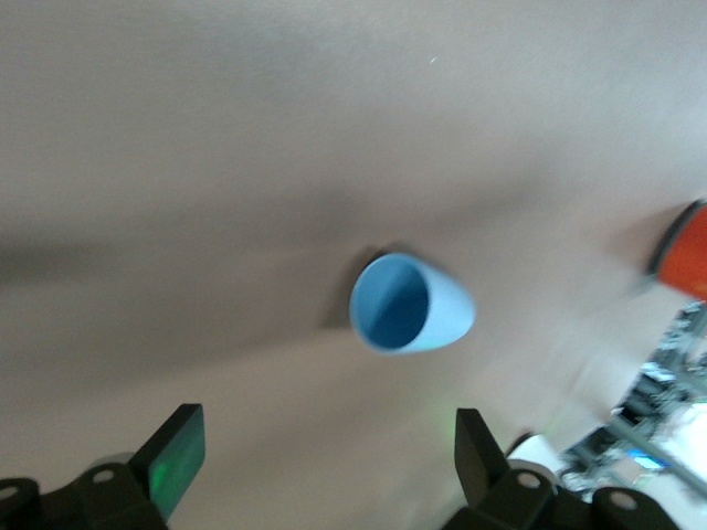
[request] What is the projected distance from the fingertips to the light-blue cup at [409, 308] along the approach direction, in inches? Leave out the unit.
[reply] 9.2
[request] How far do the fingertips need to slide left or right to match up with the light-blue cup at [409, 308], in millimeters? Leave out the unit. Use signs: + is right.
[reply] 58
